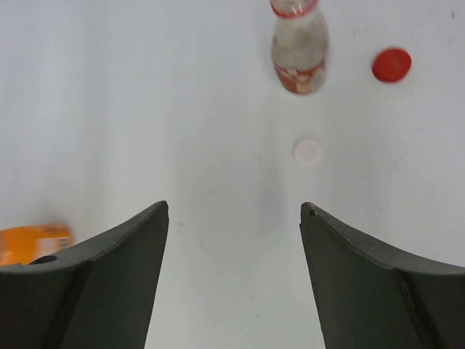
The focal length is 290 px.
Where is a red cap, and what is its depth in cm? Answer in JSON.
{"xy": [393, 63], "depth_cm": 32.4}
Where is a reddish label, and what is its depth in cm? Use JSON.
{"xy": [298, 81], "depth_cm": 31.7}
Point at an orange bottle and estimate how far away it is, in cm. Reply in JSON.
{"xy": [23, 243], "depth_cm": 34.2}
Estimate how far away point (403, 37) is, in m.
0.334
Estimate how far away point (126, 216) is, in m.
0.395
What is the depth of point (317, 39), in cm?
26.6
